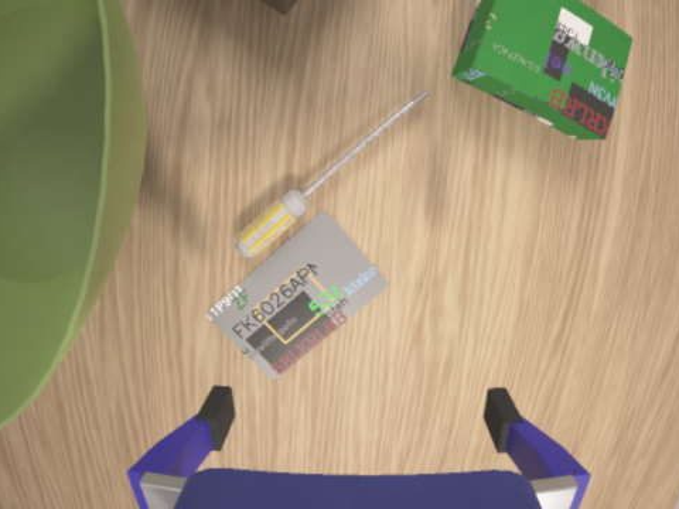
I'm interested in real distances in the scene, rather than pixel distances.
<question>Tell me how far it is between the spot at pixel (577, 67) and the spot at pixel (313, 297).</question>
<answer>18.6 cm</answer>
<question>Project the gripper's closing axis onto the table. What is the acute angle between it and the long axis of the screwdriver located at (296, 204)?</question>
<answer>40°</answer>
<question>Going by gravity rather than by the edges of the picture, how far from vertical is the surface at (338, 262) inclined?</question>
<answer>90°</answer>
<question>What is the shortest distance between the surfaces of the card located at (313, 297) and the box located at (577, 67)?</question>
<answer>9.7 cm</answer>
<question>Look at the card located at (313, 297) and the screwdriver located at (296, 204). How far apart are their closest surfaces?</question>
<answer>0.8 cm</answer>
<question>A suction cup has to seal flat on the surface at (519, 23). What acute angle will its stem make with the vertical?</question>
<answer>0°</answer>
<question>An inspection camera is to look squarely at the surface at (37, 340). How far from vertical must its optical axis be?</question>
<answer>75°</answer>
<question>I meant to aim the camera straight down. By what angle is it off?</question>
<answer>14°</answer>
